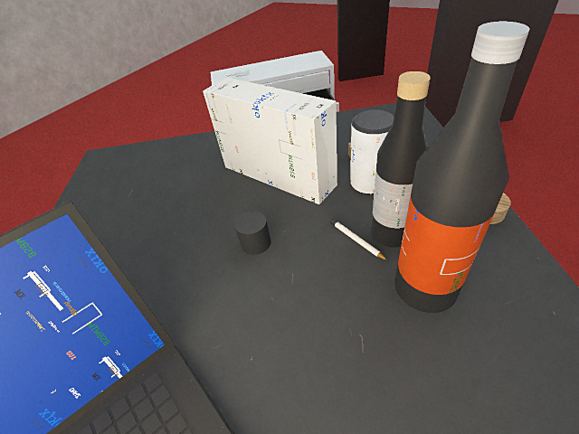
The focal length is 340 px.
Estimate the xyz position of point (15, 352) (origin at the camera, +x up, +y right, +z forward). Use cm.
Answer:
(-12.6, -25.4, 31.6)

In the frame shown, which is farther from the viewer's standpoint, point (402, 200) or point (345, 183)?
point (345, 183)

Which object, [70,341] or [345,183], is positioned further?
[345,183]

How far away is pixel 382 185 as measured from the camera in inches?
16.61

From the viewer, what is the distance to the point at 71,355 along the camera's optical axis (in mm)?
343

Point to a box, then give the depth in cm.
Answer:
(276, 136), 52.0 cm

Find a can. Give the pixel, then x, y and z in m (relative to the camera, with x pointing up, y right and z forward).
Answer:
(367, 146), at (0.103, 0.115, 0.501)

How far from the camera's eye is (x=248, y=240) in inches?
18.91

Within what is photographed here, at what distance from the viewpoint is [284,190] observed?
597 millimetres

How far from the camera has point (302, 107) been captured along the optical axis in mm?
481

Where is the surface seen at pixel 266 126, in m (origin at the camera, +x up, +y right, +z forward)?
(0.139, -0.035, 0.520)

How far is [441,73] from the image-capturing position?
62.50 inches

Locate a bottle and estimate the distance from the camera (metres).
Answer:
(399,160), 0.386 metres

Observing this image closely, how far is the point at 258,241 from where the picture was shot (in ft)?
1.59

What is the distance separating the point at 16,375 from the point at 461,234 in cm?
43.4

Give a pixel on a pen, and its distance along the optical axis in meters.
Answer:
(357, 239), 0.492 meters

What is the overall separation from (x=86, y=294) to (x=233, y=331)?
16.9 centimetres

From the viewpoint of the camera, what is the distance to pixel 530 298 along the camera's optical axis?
0.41 metres

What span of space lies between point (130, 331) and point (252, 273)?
0.17m

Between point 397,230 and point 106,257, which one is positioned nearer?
point 106,257

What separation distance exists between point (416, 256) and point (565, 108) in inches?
82.90
